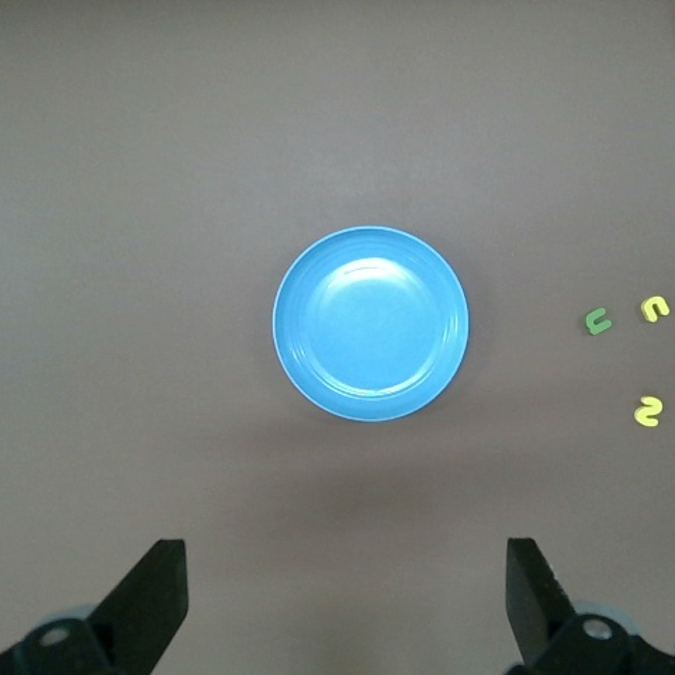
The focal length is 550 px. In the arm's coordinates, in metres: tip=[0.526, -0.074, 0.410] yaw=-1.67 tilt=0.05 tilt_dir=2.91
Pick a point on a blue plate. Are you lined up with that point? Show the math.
Blue plate: at (370, 317)
Going straight down, the gripper lands at: (375, 348)
Error right in the picture ~ -0.005 m
Error up in the picture ~ 0.034 m
Picture right, in the arm's axes = (cos(yaw), sin(yaw)) = (cos(-1.67), sin(-1.67)) = (-0.099, -0.995)
Picture up, in the arm's axes = (-sin(yaw), cos(yaw)) = (0.995, -0.099)
Move = error right * picture right + error up * picture up = -0.005 * (-0.099, -0.995) + 0.034 * (0.995, -0.099) = (0.034, 0.002) m
Goal = tip + move = (0.526, -0.074) + (0.034, 0.002) = (0.560, -0.072) m
Length of the move = sqrt(0.034**2 + 0.002**2) = 0.034 m
Lined up (within 0.02 m)? 0.034 >= 0.02, so no
